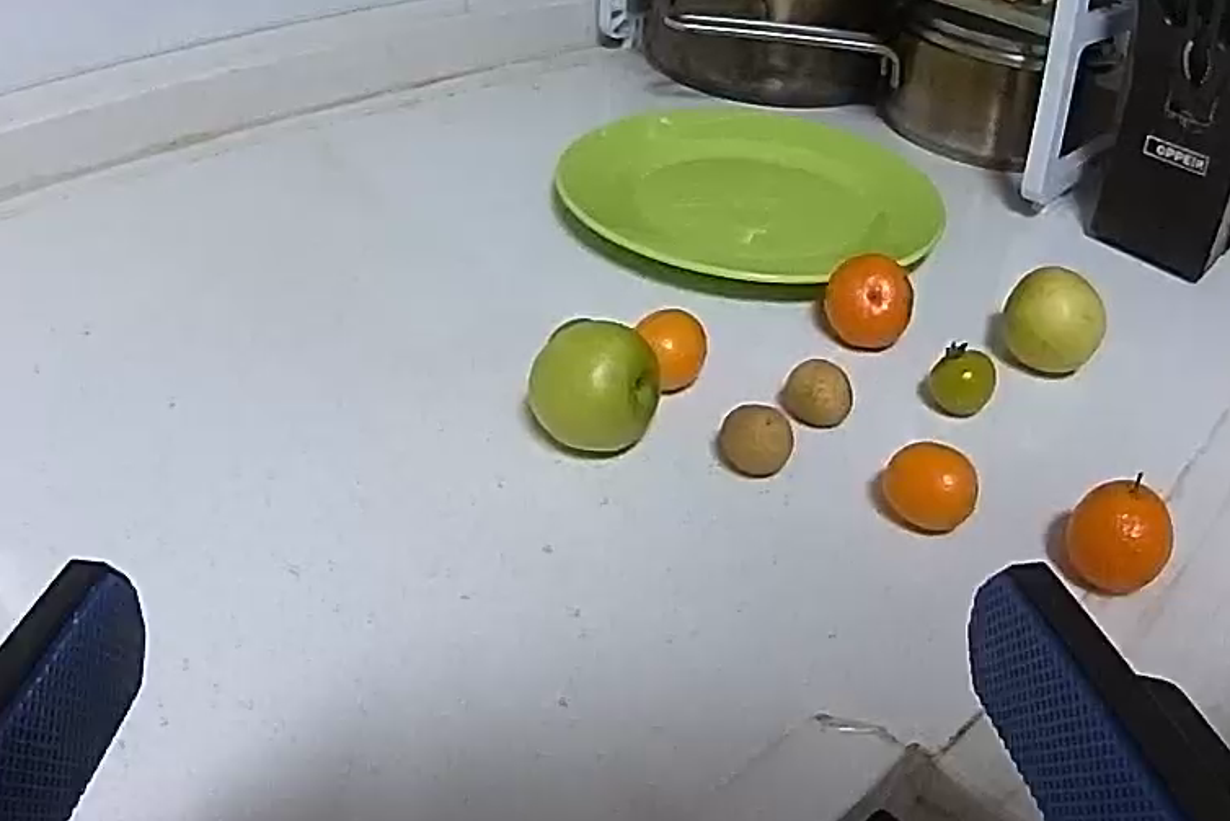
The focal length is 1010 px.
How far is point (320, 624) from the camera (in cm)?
30.6
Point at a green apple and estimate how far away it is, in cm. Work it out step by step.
Pixel: (599, 372)
Endpoints: (593, 320), (593, 454)
Size in the image = 454 − 320 = 134 px
Real size ≈ 5.0 cm
Depth = focal length × real size ÷ size in the image = 1010 × 5.0 ÷ 134 = 37.7 cm
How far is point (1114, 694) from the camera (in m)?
0.08
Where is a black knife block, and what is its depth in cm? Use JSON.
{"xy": [1188, 159], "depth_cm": 50.3}
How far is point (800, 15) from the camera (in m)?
0.69
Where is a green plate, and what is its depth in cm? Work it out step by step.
Pixel: (734, 196)
Endpoints: (556, 168), (942, 223)
Size in the image = √((942 − 556)² + (223 − 168)²) = 390 px
Real size ≈ 22.1 cm
Depth = focal length × real size ÷ size in the image = 1010 × 22.1 ÷ 390 = 57.2 cm
